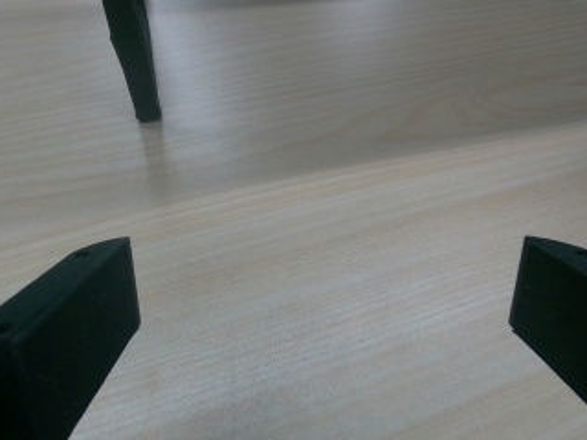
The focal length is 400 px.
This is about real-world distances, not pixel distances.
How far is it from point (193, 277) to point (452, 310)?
0.103m

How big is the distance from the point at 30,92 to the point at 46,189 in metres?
0.084

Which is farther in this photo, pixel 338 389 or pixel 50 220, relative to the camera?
pixel 50 220

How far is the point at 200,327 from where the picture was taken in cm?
14.5

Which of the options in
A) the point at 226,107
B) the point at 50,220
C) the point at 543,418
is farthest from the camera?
the point at 226,107

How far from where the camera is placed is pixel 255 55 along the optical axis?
10.54 inches

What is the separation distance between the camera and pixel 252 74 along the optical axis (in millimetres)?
254

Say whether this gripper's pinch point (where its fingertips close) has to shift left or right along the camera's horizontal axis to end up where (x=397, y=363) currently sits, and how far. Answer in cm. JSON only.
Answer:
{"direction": "right", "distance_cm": 2.8}

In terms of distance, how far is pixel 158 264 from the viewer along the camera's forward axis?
161 millimetres

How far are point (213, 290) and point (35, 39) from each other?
23.3 centimetres

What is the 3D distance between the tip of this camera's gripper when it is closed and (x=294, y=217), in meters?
0.069

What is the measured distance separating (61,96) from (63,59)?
1.64 inches

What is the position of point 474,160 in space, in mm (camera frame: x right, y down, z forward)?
(97, -32, 215)

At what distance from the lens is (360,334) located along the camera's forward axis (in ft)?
0.485

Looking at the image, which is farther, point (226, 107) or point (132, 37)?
point (226, 107)

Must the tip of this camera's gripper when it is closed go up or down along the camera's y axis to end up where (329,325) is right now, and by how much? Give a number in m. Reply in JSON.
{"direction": "down", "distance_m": 0.032}

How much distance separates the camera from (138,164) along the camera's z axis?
7.71 inches

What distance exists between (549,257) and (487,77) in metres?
0.226

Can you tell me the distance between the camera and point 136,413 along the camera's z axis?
0.412 feet

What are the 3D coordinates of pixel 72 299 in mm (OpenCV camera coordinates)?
(-38, 14, 68)

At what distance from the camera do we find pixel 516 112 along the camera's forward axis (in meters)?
0.245

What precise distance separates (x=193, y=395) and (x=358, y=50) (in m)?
0.247

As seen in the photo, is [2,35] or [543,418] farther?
[2,35]

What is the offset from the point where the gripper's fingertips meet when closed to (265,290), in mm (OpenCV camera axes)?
(-20, 20, 43)

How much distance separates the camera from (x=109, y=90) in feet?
0.762

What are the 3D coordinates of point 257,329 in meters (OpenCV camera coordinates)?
(-0.013, 0.040, 0.147)

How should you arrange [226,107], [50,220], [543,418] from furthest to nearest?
[226,107] > [50,220] > [543,418]
